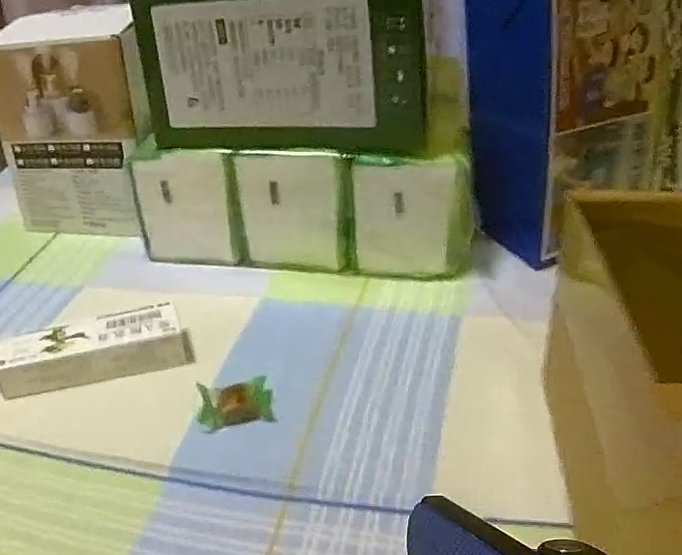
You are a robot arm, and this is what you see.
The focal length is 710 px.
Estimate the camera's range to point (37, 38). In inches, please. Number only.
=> 20.8
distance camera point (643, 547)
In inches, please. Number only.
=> 9.4
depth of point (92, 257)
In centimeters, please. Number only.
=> 58.7
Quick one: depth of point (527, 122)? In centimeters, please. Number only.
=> 50.8
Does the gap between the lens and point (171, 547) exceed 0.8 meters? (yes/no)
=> No.
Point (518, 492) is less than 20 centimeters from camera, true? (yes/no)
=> No.
